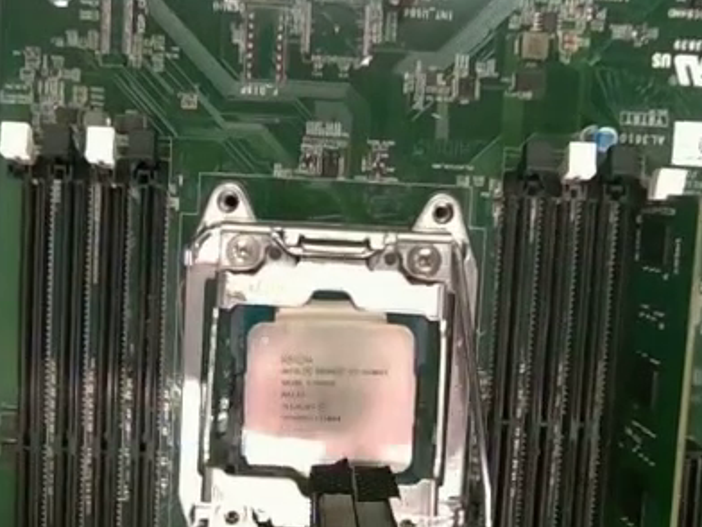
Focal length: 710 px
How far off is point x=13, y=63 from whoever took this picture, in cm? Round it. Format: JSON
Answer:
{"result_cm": 18}
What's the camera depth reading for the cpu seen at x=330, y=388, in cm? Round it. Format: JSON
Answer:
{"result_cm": 19}
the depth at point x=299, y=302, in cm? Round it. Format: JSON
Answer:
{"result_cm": 18}
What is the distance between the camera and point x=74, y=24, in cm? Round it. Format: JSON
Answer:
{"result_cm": 18}
